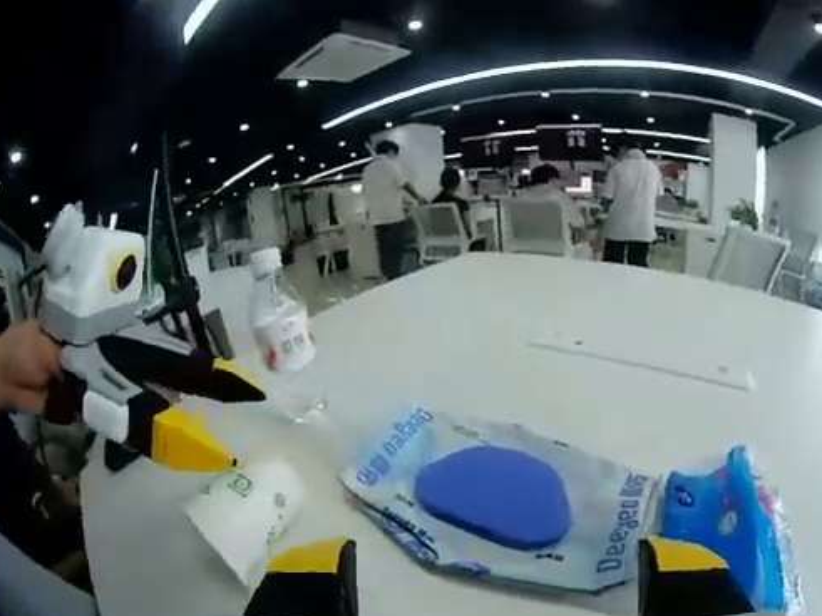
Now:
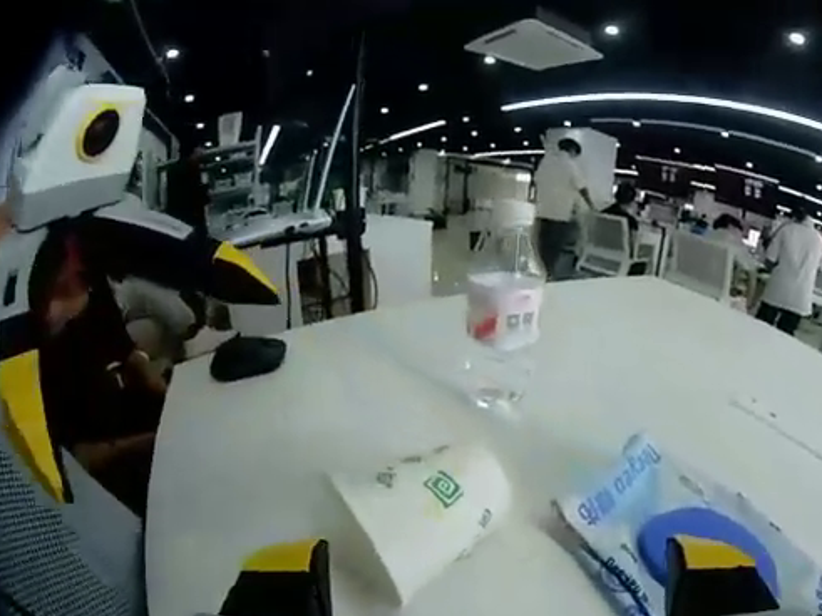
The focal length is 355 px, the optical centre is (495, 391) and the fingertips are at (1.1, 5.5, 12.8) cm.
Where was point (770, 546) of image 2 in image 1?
[557, 463]
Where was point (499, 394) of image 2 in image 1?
[309, 406]
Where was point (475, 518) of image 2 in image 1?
[269, 502]
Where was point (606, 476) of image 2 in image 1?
[377, 444]
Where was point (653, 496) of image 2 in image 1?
[428, 450]
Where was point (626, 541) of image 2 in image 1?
[402, 491]
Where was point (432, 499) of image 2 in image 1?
[235, 495]
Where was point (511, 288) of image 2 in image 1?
[279, 321]
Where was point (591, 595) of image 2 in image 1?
[381, 540]
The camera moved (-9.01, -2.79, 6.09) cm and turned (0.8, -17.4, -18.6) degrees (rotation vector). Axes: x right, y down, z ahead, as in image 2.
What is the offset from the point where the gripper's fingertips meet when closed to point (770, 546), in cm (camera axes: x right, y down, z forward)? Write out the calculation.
In image 1: (557, 463)
Lens distortion: too large to triangulate
Depth by eye ≈ 16.9 cm
Right of the camera ≈ 18.7 cm
Down from the camera ≈ 10.5 cm
Offset = (right, down, depth) - fingertips = (18.7, 10.5, 16.9) - (1.1, 5.5, 12.8) = (17.6, 5.0, 4.1) cm
Would the fingertips close on that exact spot? no
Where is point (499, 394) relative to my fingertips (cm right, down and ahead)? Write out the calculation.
In image 1: (309, 406)
Lens distortion: too large to triangulate
Depth by eye ≈ 30.8 cm
Right of the camera = (x - centre x) × depth / focal length = (499 - 495) × 30.8 / 355 = 0.3 cm
Down from the camera = (y - centre y) × depth / focal length = (394 - 391) × 30.8 / 355 = 0.3 cm
Offset = (right, down, depth) - fingertips = (0.3, 0.3, 30.8) - (1.1, 5.5, 12.8) = (-0.8, -5.2, 18.0) cm
Would the fingertips close on that exact spot? no
